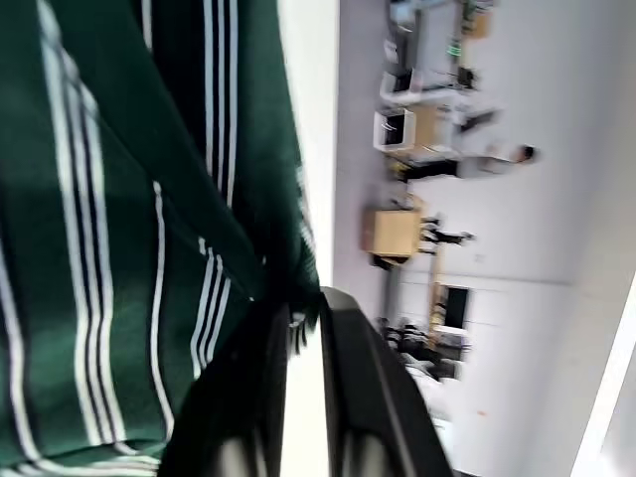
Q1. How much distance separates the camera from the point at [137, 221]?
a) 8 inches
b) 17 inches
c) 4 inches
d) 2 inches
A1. c)

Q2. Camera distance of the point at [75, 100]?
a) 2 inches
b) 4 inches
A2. b)

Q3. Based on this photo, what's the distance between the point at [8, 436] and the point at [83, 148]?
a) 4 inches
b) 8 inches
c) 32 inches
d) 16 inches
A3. a)

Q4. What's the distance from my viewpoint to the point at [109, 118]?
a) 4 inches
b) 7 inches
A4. a)

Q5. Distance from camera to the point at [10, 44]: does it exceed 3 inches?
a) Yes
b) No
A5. a)

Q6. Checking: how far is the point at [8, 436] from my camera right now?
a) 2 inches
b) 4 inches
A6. b)

